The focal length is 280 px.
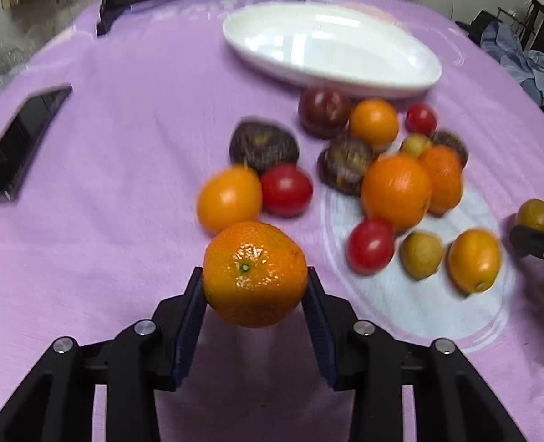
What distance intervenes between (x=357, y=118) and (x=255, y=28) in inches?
8.37

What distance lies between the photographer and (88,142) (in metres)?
0.19

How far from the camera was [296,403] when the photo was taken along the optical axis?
113 millimetres

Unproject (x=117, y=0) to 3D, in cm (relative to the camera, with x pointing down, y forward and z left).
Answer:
(-40.4, 33.3, 27.7)

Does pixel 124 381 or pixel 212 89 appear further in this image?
pixel 212 89

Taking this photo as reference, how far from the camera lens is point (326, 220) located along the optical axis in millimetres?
168

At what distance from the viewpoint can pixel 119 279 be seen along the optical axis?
0.450ft

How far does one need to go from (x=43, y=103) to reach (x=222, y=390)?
1.048 feet

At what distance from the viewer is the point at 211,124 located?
0.670 ft

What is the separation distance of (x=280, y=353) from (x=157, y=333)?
72 mm

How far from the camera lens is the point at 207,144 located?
192mm

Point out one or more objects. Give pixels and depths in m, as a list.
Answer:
- black phone [17, 146]: 0.174 m
- lilac cloth [111, 161]: 0.179 m
- bright orange mandarin [254, 273]: 0.096 m

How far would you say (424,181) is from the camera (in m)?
0.14

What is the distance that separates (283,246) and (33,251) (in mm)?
167

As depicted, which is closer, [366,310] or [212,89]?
[366,310]

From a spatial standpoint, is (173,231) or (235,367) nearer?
(235,367)

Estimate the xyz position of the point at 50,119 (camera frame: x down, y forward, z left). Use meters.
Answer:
(-0.098, 0.200, 0.219)

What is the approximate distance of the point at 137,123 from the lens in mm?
201
